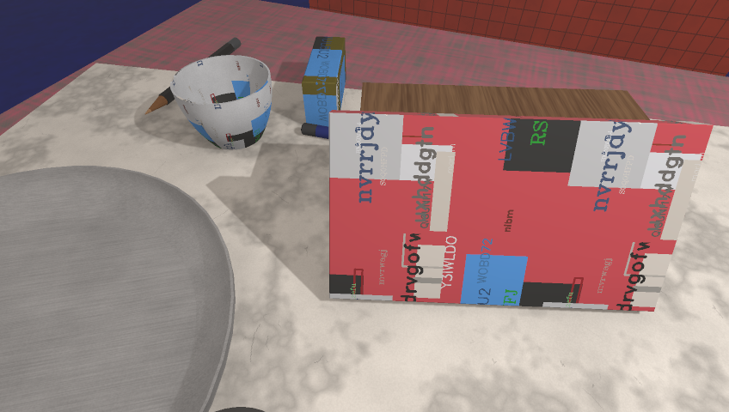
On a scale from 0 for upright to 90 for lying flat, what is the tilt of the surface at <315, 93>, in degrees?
0
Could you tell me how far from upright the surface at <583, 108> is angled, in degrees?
90
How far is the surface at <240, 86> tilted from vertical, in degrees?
15
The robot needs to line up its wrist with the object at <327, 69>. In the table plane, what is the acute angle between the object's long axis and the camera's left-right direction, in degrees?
87
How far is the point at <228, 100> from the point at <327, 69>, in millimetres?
84
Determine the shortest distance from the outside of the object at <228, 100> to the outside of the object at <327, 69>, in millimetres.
21
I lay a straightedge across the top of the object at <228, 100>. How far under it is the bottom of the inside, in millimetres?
43
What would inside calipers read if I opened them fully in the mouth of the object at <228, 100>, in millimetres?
64
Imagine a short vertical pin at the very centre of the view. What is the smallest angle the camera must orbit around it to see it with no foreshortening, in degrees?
47
